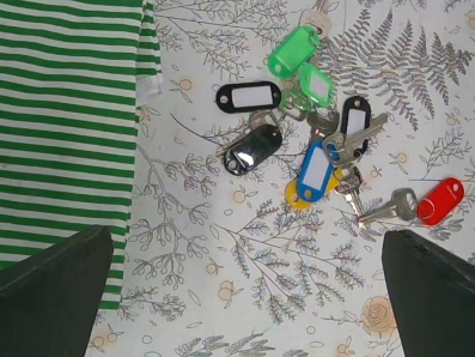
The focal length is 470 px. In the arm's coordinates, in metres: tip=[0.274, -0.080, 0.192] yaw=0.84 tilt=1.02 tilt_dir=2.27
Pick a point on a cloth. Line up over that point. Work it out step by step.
Cloth: pixel (4, 91)
Going straight down, the gripper lands at: (190, 239)
Offset right in the image ≈ -0.124 m
Offset up in the image ≈ 0.095 m
Image right, in the arm's axes = (cos(yaw), sin(yaw)) = (cos(0.84), sin(0.84)) = (0.667, 0.745)
Image up, in the arm's axes = (-sin(yaw), cos(yaw)) = (-0.745, 0.667)
Move = offset right × image right + offset up × image up = -0.124 × (0.667, 0.745) + 0.095 × (-0.745, 0.667) = (-0.153, -0.029) m
Goal = tip + move = (0.274, -0.080) + (-0.153, -0.029) = (0.121, -0.109) m
Length of the move = √((-0.153)² + (-0.029)²) = 0.156 m
Lined up before moving (within 0.02 m)? 0.156 ≥ 0.02, so no
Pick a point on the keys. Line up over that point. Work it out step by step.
Keys: pixel (317, 125)
Going straight down, the gripper lands at: (190, 239)
Offset right in the image ≈ 0.094 m
Offset up in the image ≈ 0.087 m
Image right, in the arm's axes = (cos(yaw), sin(yaw)) = (cos(0.84), sin(0.84)) = (0.667, 0.745)
Image up, in the arm's axes = (-sin(yaw), cos(yaw)) = (-0.745, 0.667)
Move = offset right × image right + offset up × image up = 0.094 × (0.667, 0.745) + 0.087 × (-0.745, 0.667) = (-0.002, 0.128) m
Goal = tip + move = (0.274, -0.080) + (-0.002, 0.128) = (0.272, 0.048) m
Length of the move = √((-0.002)² + 0.128²) = 0.128 m
Lined up before moving (within 0.02 m)? 0.128 ≥ 0.02, so no
